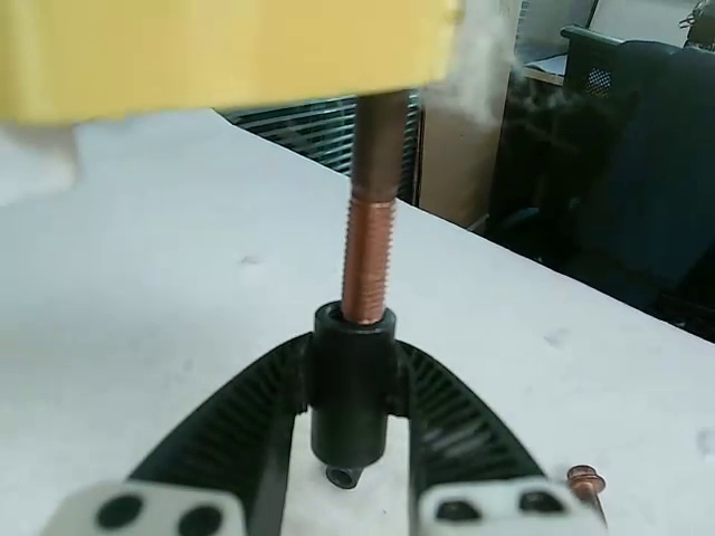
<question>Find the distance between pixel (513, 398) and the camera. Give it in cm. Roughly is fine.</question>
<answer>Estimated at 32 centimeters.</answer>
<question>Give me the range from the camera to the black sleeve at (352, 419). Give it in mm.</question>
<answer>123 millimeters, roughly.</answer>
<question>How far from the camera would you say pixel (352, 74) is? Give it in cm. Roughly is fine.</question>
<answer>It's 7 centimeters away.</answer>
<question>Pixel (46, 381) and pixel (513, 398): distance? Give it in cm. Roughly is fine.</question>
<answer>approx 28 centimeters</answer>
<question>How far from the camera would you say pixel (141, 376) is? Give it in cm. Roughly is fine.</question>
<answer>I'd say 30 centimeters.</answer>
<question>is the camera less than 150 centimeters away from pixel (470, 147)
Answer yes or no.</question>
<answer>Yes</answer>
